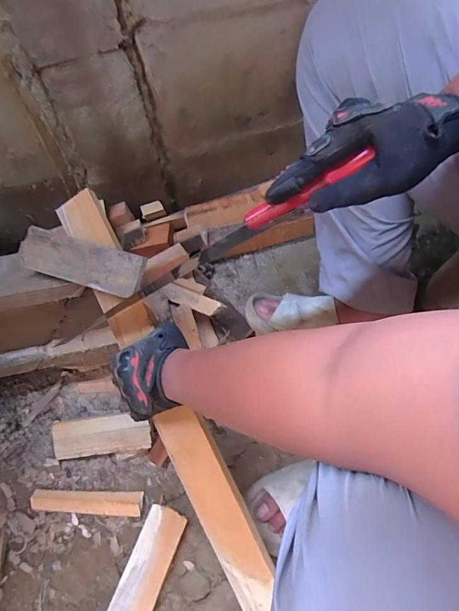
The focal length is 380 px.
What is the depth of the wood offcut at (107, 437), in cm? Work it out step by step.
Edges: (52, 441), (150, 431)
True size: about 16.5 cm
Size in pixels = sqrt((150 - 52)^2 + (441 - 431)^2) = 99 px
Depth = focal length * true size / size in pixels = 380 * 16.5 / 99 = 63.3 cm
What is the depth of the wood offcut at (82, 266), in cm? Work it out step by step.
Edges: (21, 241), (141, 281)
True size: about 17.4 cm
Size in pixels = sqrt((141 - 21)^2 + (281 - 241)^2) = 126 px
Depth = focal length * true size / size in pixels = 380 * 17.4 / 126 = 52.5 cm
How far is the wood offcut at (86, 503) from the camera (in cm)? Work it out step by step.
Edges: (30, 502), (142, 505)
True size: about 18.2 cm
Size in pixels = sqrt((142 - 30)^2 + (505 - 502)^2) = 112 px
Depth = focal length * true size / size in pixels = 380 * 18.2 / 112 = 61.8 cm
